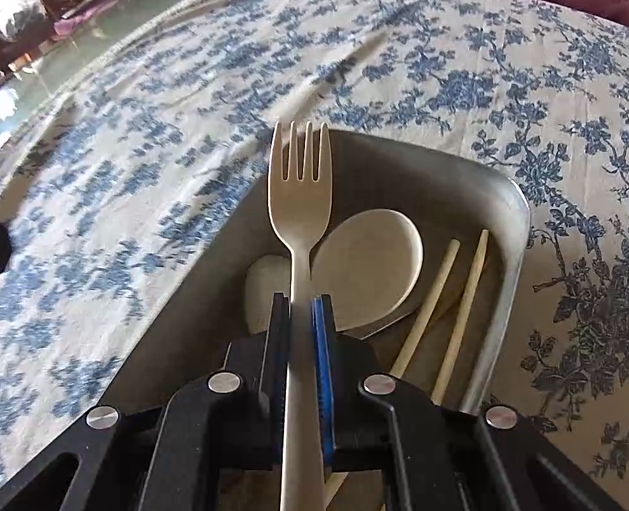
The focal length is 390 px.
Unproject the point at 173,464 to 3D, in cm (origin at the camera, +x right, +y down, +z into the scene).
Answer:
(-2.4, 3.7, 5.8)

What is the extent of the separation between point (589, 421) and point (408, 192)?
15.2cm

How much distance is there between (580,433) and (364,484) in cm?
10.3

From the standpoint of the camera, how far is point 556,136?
0.239 m

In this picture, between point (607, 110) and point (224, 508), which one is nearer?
point (224, 508)

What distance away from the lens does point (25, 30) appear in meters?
1.110

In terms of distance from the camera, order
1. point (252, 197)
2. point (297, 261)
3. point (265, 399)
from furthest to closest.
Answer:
point (252, 197) → point (297, 261) → point (265, 399)

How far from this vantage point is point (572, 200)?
0.684 feet

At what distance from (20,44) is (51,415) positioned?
1725mm

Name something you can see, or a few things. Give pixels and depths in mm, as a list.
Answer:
- spoons [373,266]: 181 mm
- pale fork [298,240]: 145 mm
- metal tray [513,228]: 161 mm

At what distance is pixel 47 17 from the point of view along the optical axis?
1.127 metres

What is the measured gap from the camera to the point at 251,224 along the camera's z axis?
183 mm

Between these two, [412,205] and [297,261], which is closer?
[297,261]

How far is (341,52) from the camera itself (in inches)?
13.27

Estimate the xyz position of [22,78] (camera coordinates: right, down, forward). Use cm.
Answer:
(-53.3, -30.6, 50.9)

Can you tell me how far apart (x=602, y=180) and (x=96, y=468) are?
296 millimetres

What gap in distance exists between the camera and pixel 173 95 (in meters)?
0.341

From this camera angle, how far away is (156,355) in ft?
0.489
